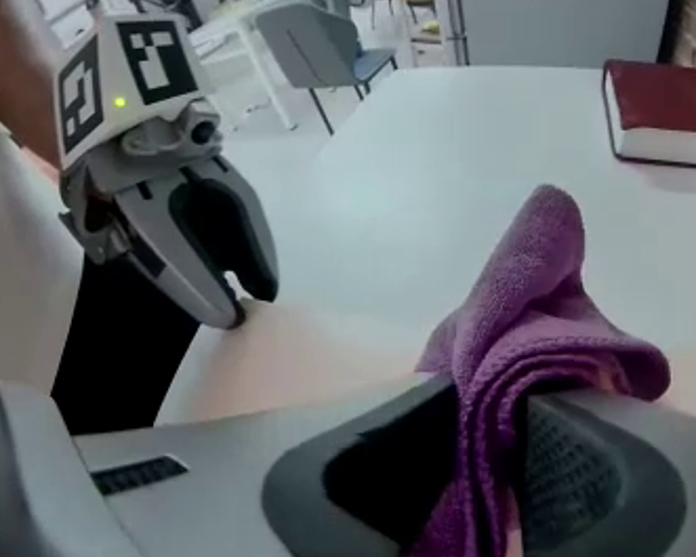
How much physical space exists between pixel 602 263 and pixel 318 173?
32.6 cm

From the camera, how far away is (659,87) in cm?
17.7

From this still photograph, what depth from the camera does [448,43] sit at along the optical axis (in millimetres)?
646

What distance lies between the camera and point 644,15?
331 mm

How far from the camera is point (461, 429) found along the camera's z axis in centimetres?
9.8

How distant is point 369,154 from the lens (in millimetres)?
369

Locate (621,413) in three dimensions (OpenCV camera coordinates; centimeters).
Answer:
(6.5, 3.9, 6.0)

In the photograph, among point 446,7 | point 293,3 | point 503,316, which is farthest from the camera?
point 293,3

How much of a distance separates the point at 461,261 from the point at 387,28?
3.689m

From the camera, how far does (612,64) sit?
0.729 feet

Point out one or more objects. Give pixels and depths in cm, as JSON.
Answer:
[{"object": "board", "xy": [308, 349], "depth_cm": 19.1}, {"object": "cloth", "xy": [526, 303], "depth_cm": 9.8}]

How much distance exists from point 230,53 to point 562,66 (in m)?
3.216

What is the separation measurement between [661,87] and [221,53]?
3.621 metres

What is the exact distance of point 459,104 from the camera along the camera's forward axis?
356 mm

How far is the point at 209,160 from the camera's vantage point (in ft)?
0.776

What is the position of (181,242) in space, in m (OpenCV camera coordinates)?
(-0.102, -0.018, 0.201)

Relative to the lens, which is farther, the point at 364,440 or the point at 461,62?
the point at 461,62

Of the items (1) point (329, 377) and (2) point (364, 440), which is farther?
(1) point (329, 377)
